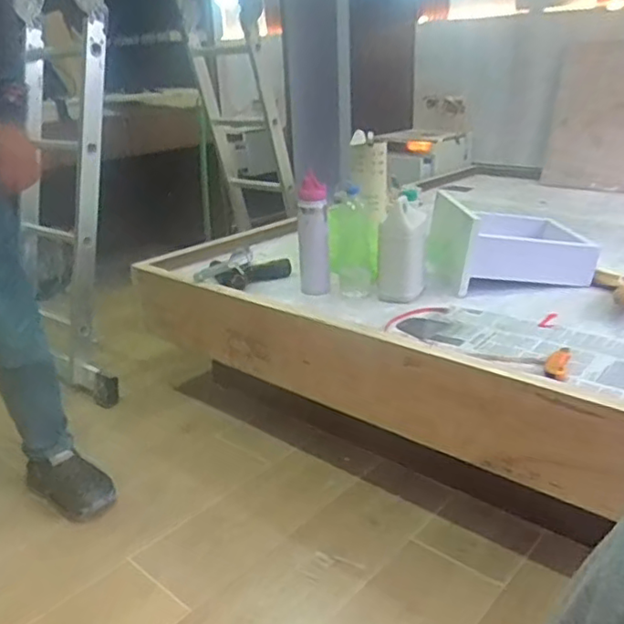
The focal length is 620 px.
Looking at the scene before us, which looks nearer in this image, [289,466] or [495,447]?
[495,447]

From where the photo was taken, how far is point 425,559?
1.230 meters

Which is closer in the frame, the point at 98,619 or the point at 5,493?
the point at 98,619

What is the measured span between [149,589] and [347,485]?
489mm

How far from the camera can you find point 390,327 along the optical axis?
1.390 meters

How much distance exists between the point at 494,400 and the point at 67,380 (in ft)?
4.495

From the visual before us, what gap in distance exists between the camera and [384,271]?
1.569 meters

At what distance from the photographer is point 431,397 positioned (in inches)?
45.96

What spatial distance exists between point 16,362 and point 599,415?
105.2 centimetres

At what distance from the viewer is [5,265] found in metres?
1.173

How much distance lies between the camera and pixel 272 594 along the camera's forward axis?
1.167m

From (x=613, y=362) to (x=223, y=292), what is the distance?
2.881 ft

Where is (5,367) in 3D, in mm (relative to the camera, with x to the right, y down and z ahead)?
(-602, 109, 1225)

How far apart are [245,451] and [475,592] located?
2.222 feet

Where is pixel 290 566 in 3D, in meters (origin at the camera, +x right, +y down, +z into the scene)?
(-0.042, 0.502, 1.230)

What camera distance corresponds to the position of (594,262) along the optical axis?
164.6 cm

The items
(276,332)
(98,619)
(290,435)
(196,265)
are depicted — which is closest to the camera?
(98,619)

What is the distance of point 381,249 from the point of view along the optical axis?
154.0 centimetres

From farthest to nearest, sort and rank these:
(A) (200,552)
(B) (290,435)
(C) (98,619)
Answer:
(B) (290,435), (A) (200,552), (C) (98,619)

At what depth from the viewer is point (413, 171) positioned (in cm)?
282.0

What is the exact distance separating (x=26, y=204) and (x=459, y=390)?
166.1 cm

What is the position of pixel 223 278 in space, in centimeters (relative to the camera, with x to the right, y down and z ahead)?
(-23.0, -8.6, 160.8)

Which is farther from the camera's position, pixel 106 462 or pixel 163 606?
pixel 106 462
